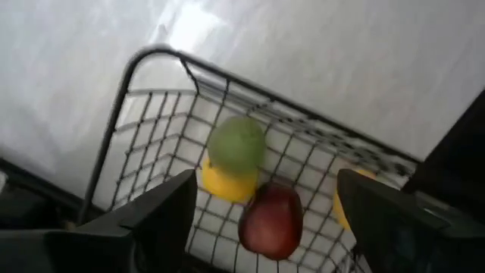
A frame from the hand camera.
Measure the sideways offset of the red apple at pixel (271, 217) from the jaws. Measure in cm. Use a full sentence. In the left-right direction, the red apple at pixel (271, 217) is displaced from the claw by 1.4 cm to the right.
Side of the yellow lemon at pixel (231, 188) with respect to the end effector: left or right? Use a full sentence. With the gripper as reference, the yellow lemon at pixel (231, 188) sits to the left.
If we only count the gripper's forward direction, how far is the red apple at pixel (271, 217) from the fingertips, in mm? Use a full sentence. In the pointing direction, the distance still to close between the jaws and the red apple at pixel (271, 217) is 91 mm.
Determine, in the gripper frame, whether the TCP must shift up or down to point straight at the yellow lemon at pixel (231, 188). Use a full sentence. For pointing at the yellow lemon at pixel (231, 188), the required vertical shift in the end effector's frame is down.
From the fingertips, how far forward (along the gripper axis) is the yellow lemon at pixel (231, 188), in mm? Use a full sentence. Depth-wise, along the approach, the yellow lemon at pixel (231, 188) lies in front of the fingers by 89 mm.
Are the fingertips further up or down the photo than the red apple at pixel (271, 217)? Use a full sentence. In the photo, the fingertips appear further up.
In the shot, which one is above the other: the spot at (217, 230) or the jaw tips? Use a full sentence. The jaw tips appear above the spot at (217, 230) in the shot.
